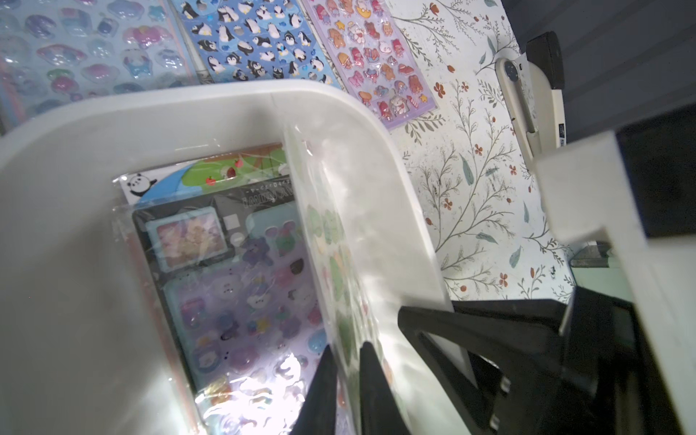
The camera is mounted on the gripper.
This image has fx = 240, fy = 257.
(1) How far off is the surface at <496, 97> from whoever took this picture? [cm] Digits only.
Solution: 31.8
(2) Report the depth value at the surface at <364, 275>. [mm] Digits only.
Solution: 163
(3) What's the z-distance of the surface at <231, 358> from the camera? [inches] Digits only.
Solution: 5.2
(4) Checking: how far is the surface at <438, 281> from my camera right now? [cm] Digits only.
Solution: 12.5
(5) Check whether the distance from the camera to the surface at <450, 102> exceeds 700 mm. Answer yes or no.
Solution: no
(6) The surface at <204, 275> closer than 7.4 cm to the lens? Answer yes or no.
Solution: no
